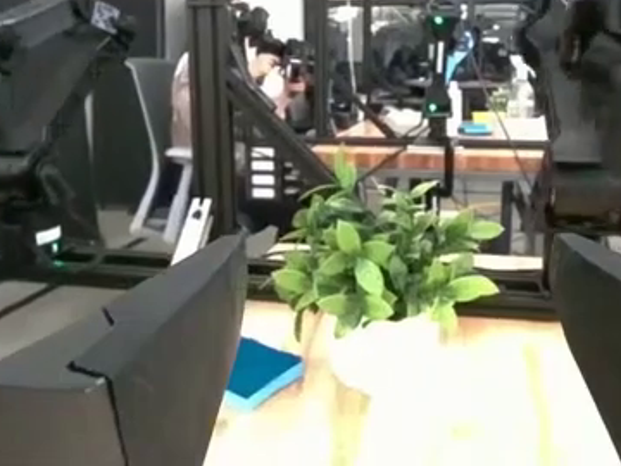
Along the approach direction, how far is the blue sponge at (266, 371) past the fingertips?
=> 9.7 in
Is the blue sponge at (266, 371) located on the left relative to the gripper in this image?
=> yep
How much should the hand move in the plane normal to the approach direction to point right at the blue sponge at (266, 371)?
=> left 3.2 in and down 9.4 in
